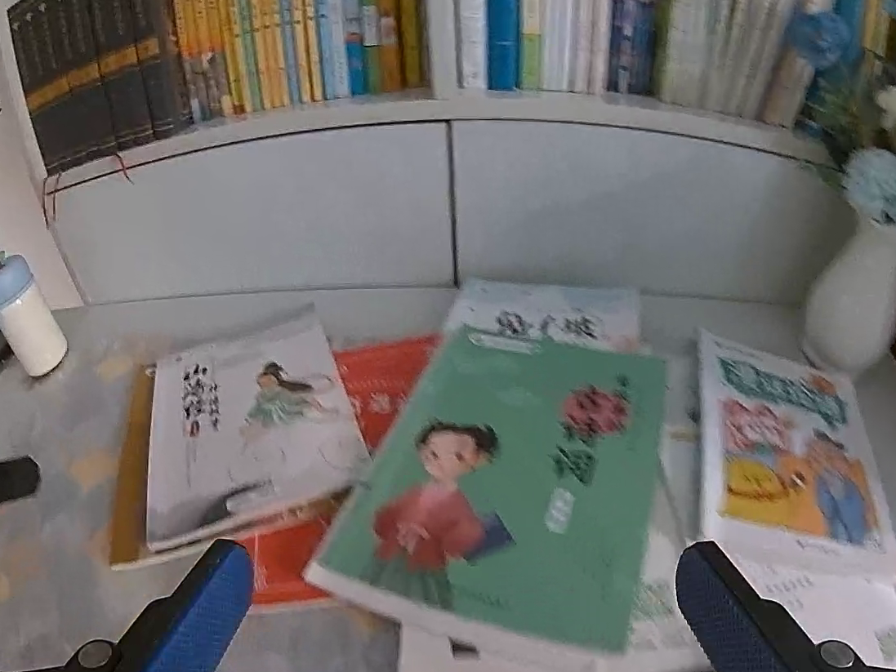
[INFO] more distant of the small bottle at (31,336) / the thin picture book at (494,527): the small bottle
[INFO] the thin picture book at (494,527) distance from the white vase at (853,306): 14.8 inches
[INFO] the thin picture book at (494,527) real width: 6.8 inches
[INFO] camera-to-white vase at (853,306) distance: 13.8 inches
